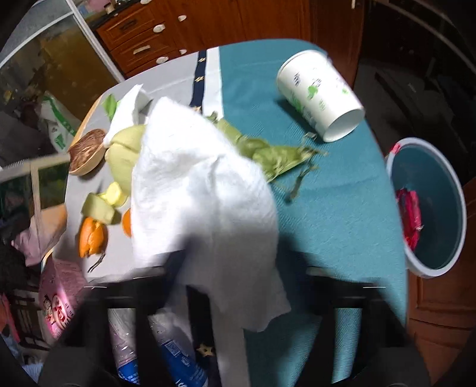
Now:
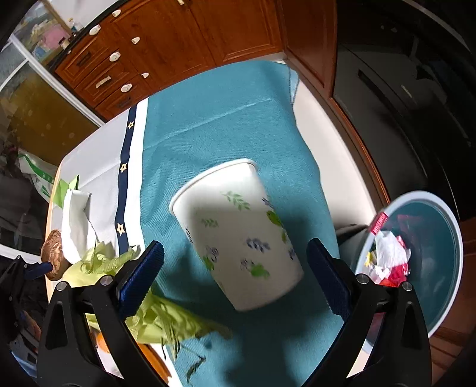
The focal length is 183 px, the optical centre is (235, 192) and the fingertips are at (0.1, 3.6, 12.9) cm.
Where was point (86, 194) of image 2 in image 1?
[149, 98]
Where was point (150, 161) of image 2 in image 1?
[229, 75]
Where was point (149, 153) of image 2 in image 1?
[227, 72]
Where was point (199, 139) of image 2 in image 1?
[271, 69]
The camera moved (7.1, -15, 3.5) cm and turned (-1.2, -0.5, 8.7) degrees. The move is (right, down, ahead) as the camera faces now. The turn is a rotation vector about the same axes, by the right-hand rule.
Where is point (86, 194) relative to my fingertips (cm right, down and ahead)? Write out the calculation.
Same point in image 1: (149, 98)
Lens distortion: too large to triangulate
Depth by eye ≈ 22.7 cm
Right of the camera ≈ -24.5 cm
Down from the camera ≈ 0.3 cm
From the fingertips = (right, down, depth) - fingertips = (-24.5, 0.3, 22.7) - (0.1, 3.6, 12.9) = (-24.6, -3.3, 9.8) cm
Between the fingers? no
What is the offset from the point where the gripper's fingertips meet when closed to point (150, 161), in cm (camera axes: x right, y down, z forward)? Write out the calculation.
Same point in image 1: (229, 75)
Lens distortion: too large to triangulate
Depth by eye ≈ 21.1 cm
Right of the camera ≈ -10.8 cm
Down from the camera ≈ -3.9 cm
From the fingertips = (right, down, depth) - fingertips = (-10.8, -3.9, 21.1) - (0.1, 3.6, 12.9) = (-10.9, -7.5, 8.2) cm
Between the fingers? no
